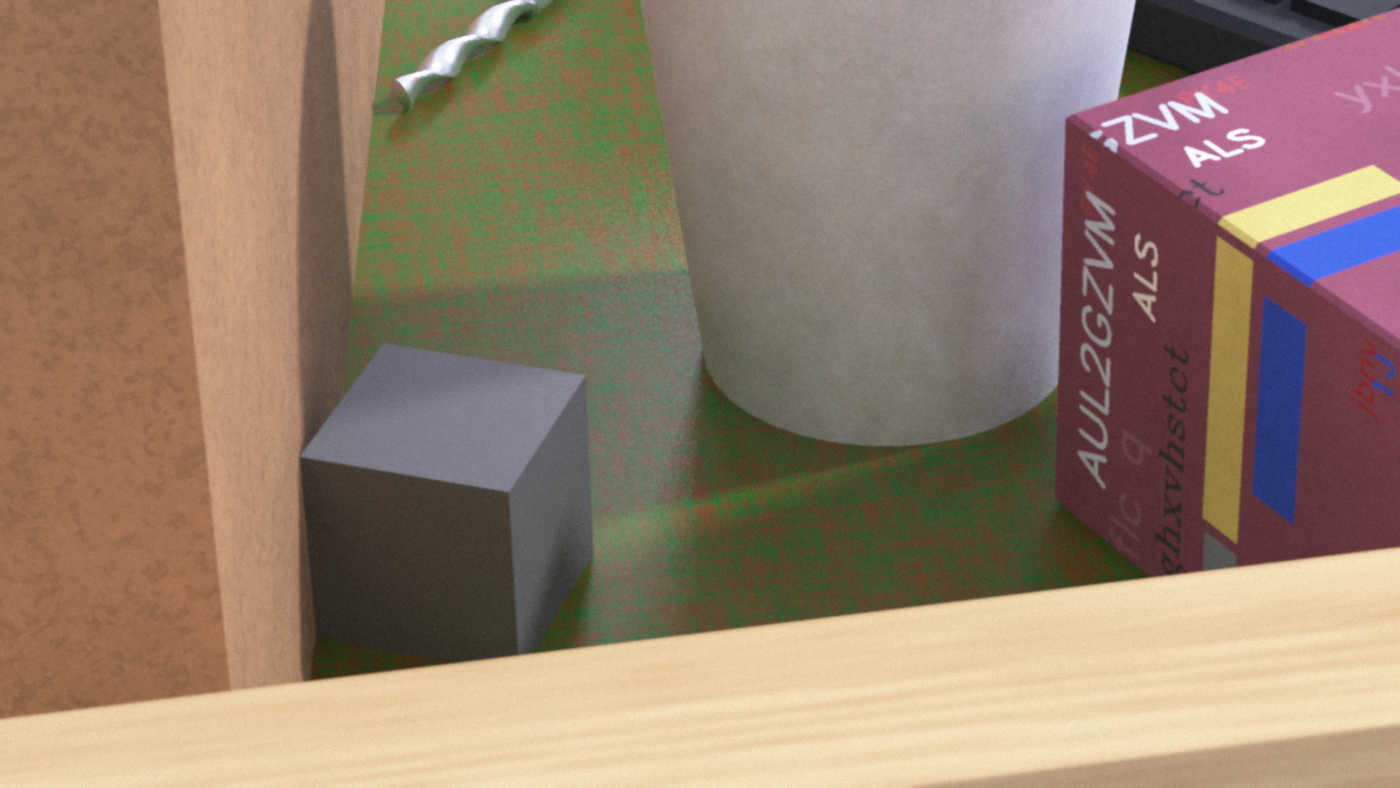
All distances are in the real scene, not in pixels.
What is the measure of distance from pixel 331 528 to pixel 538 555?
29 millimetres

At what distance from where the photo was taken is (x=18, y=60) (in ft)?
1.43

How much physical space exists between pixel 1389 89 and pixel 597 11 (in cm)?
20.5

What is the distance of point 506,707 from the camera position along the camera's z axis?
0.28 meters

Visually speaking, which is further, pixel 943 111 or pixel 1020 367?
pixel 1020 367

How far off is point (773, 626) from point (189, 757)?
0.04m

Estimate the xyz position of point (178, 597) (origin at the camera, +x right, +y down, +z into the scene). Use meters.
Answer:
(-0.060, 0.023, 0.474)

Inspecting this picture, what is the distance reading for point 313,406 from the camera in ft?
1.94

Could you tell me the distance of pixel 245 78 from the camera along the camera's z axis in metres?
0.51

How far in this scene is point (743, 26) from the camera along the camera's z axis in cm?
58.1

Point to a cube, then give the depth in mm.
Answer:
[448,506], 564 mm

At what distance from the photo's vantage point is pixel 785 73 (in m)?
0.58

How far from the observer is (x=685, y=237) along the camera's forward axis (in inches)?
24.68

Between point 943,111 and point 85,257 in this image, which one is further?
point 943,111

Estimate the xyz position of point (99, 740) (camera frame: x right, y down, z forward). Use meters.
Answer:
(-0.041, 0.024, 0.283)

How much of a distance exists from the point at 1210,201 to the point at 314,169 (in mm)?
135

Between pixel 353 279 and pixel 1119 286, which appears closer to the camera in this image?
pixel 1119 286

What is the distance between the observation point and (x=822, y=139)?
23.14 inches
